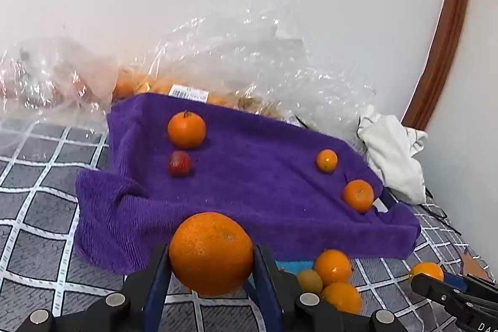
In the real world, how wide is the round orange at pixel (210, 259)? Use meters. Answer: 0.037 meters
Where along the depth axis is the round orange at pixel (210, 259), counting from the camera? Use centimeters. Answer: 10.0 centimeters
